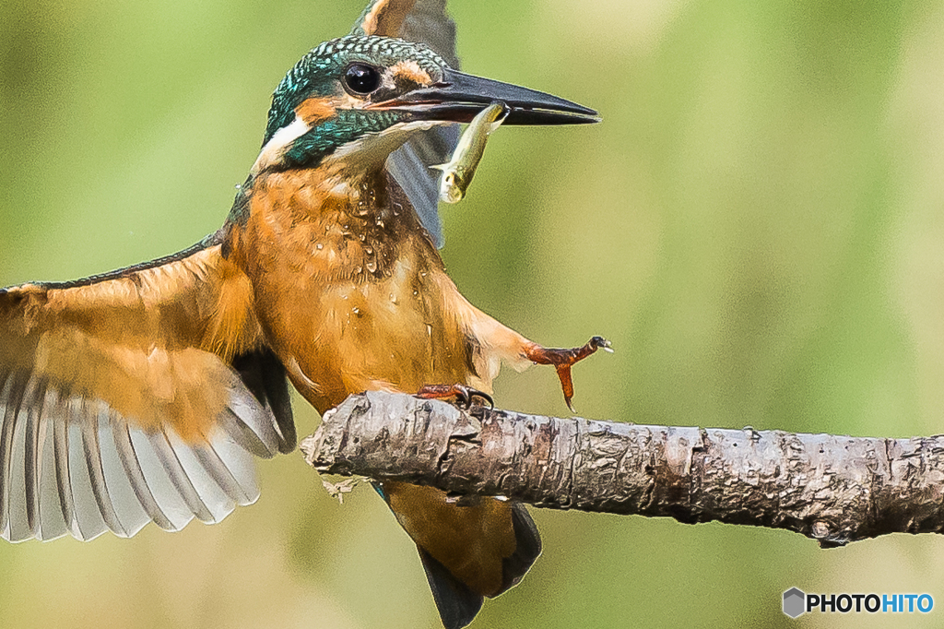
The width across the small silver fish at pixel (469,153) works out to 0.6 cm.
